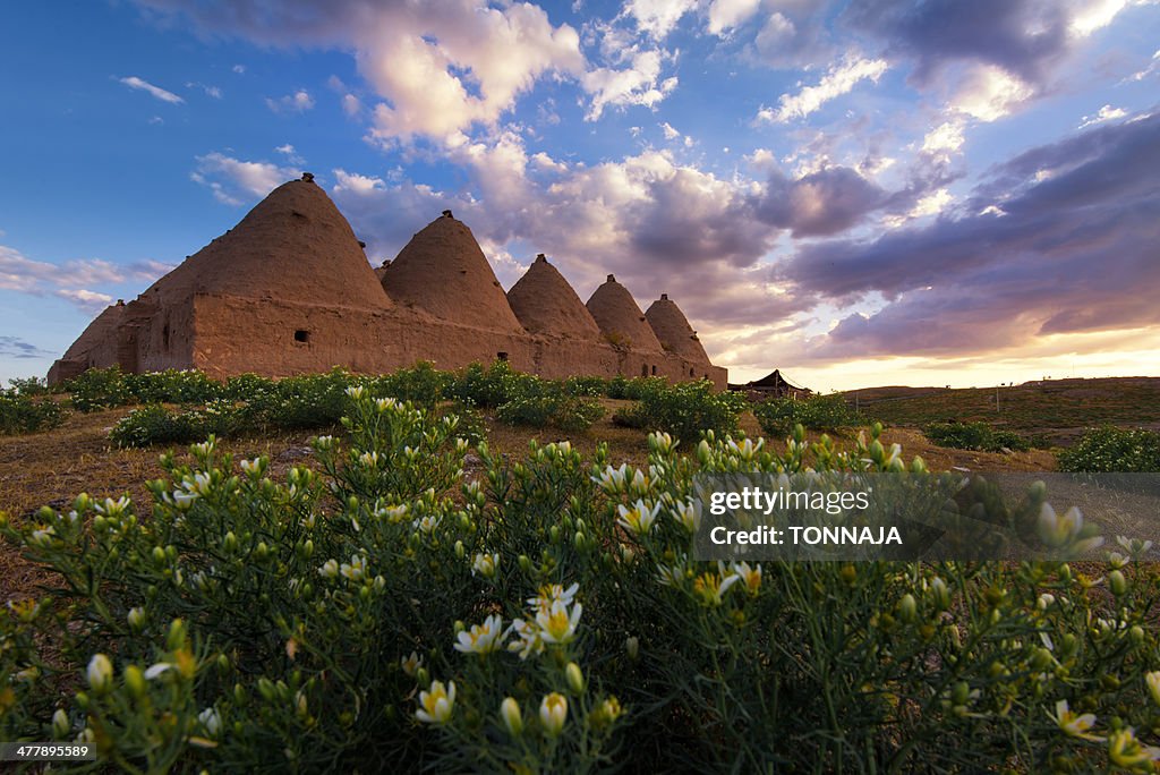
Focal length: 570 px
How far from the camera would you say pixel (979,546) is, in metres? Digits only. 1.333
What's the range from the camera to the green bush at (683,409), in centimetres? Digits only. 460.5
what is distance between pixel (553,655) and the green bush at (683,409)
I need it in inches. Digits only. 137.4
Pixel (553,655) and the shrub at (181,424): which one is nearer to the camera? pixel (553,655)
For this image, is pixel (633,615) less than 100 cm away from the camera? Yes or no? No
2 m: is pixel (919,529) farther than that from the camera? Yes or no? No
